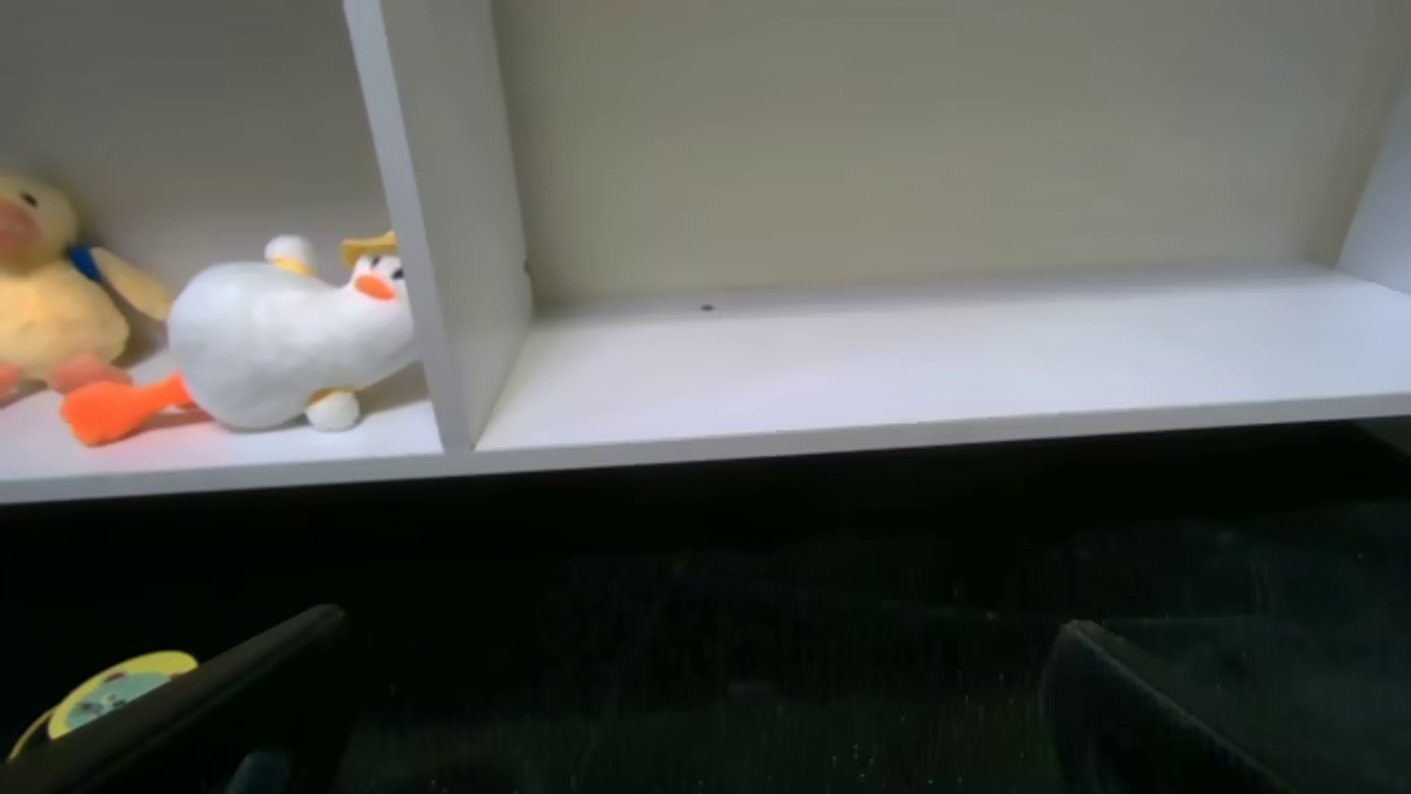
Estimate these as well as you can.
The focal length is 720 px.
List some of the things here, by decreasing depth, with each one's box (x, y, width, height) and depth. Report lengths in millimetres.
1. yellow duck plush toy: [0, 174, 172, 225], 378 mm
2. white duck plush toy: [62, 232, 352, 214], 314 mm
3. yellow green round object: [49, 651, 147, 88], 307 mm

